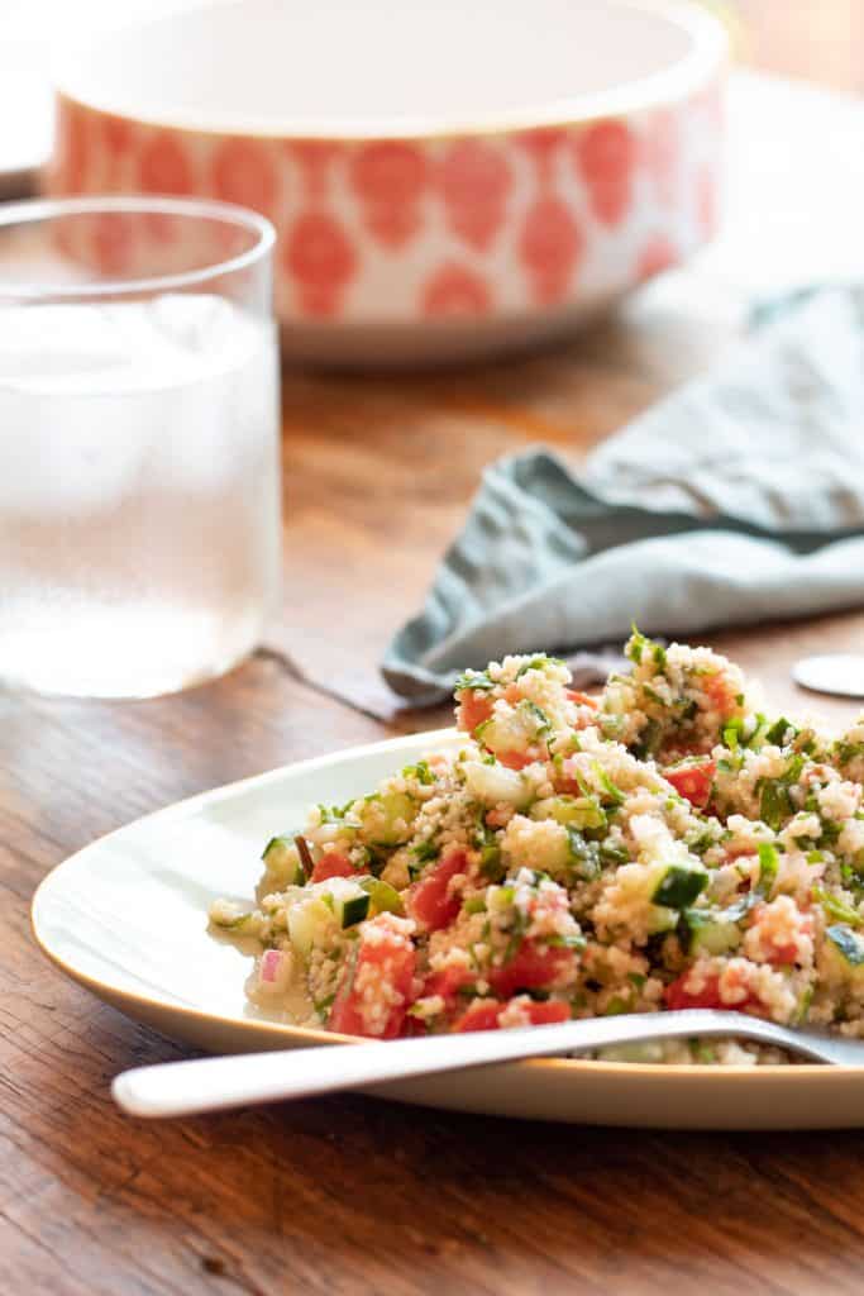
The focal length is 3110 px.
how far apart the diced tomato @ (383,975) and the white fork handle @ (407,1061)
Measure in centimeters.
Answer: 3.2
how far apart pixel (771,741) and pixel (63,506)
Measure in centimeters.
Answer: 19.4
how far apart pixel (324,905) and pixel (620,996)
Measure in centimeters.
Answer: 6.2
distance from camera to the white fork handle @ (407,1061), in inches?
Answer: 20.0
